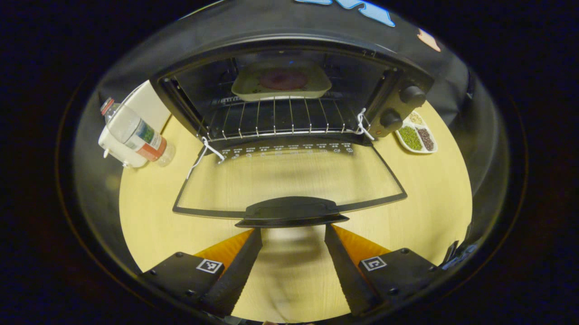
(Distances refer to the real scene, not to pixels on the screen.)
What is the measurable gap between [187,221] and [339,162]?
260 millimetres

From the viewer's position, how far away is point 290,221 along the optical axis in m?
0.13

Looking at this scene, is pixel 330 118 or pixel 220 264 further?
pixel 330 118

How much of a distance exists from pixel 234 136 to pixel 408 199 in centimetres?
30.2

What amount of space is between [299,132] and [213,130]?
0.12 m

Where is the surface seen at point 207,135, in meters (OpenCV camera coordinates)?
(-0.115, -0.049, 0.179)

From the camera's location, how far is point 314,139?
0.22 meters

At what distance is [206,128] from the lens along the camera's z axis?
17.3cm

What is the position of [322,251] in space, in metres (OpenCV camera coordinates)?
(0.045, 0.129, 0.156)

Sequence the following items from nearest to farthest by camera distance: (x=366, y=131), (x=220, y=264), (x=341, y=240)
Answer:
(x=220, y=264) → (x=341, y=240) → (x=366, y=131)

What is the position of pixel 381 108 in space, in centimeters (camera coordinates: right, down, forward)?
(11.8, -8.2, 14.4)

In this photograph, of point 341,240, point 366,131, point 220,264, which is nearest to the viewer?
point 220,264

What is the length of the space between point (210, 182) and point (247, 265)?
5.91 inches

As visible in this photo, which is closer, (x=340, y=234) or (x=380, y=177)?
(x=340, y=234)

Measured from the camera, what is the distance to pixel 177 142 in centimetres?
22.6

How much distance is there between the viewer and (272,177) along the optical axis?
19.9cm

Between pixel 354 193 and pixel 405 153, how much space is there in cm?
15.7

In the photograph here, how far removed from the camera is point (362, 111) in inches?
6.70

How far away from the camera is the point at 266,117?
0.20m

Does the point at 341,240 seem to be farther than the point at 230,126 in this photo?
No

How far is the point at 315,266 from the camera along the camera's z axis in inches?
5.77

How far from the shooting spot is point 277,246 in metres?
0.16

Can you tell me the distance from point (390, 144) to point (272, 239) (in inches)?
10.61
